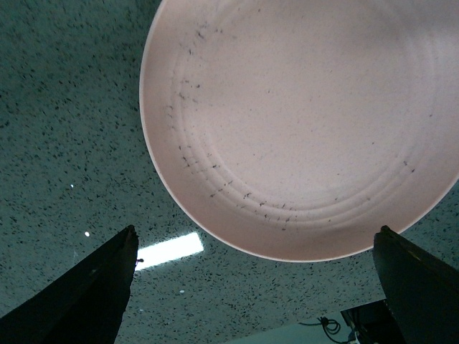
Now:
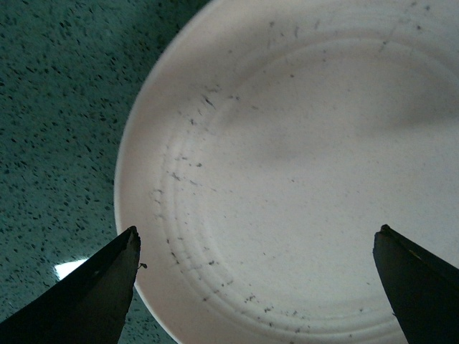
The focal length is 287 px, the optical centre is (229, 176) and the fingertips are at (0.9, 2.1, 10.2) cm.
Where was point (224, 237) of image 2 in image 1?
[222, 143]
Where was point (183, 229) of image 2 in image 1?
[191, 139]
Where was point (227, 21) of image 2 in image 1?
out of view
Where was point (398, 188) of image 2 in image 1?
[349, 91]
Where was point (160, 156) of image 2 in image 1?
[169, 79]
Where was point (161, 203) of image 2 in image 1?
[173, 117]
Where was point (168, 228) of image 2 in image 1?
[180, 137]
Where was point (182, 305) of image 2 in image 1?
[195, 198]
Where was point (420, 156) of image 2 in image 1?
[363, 64]
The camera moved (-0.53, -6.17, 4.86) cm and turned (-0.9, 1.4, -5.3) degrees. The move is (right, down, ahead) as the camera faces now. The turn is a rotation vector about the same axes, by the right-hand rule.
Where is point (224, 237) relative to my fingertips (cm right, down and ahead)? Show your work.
Same point in image 1: (222, 143)
Lens distortion: small
Corrected for the turn = (222, 143) rotated by (0.9, -1.4, 5.3) degrees = (218, 138)
Shift in y = 138 - 237 = -99 px
Pixels from centre = 138 - 176 = -38 px
Depth = (focal length · move down - pixels from centre · move ahead) / shift = (287 · (-6.17) - (-38) · 4.86) / (-99) = (-1770.79 - (-184.68)) / (-99) = -1586.11 / (-99) = 16.0 cm
Right of the camera = (x - centre x) · depth / focal length = (224 - 229) · 16.0 / 287 = -0.3 cm
Down from the camera = (y - centre y) · depth / focal length = (237 - 176) · 16.0 / 287 = 3.4 cm
From the fingertips = (right, down, depth) - fingertips = (-0.3, 3.4, 16.0) - (0.9, 2.1, 10.2) = (-1.2, 1.3, 5.8) cm
Between the fingers? no
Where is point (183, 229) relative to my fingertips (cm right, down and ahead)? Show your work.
Same point in image 1: (191, 139)
Lens distortion: small
Corrected for the turn = (191, 139) rotated by (0.9, -1.4, 5.3) degrees = (188, 131)
Shift in y = 131 - 229 = -98 px
Pixels from centre = 131 - 176 = -45 px
Depth = (focal length · move down - pixels from centre · move ahead) / shift = (287 · (-6.17) - (-45) · 4.86) / (-98) = (-1770.79 - (-218.7)) / (-98) = -1552.09 / (-98) = 15.8 cm
Right of the camera = (x - centre x) · depth / focal length = (183 - 229) · 15.8 / 287 = -2.5 cm
Down from the camera = (y - centre y) · depth / focal length = (229 - 176) · 15.8 / 287 = 2.9 cm
From the fingertips = (right, down, depth) - fingertips = (-2.5, 2.9, 15.8) - (0.9, 2.1, 10.2) = (-3.4, 0.8, 5.6) cm
Between the fingers? no
